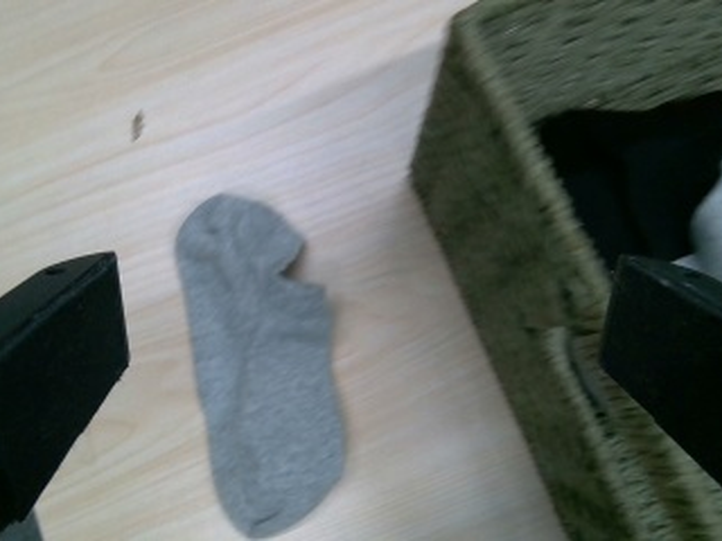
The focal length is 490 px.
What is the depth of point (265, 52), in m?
0.260
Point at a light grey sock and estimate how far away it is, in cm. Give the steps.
Position in the image: (260, 316)
Edges: (196, 373), (327, 352)
Apparent span = sqrt((327 - 196)**2 + (373 - 352)**2) = 133 px
True span ~ 6.5 cm
Depth = focal length * true span / apparent span = 490 * 6.5 / 133 = 23.9 cm
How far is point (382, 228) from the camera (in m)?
0.246
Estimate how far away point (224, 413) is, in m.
0.238
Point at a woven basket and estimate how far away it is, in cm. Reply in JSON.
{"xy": [542, 57], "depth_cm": 17.3}
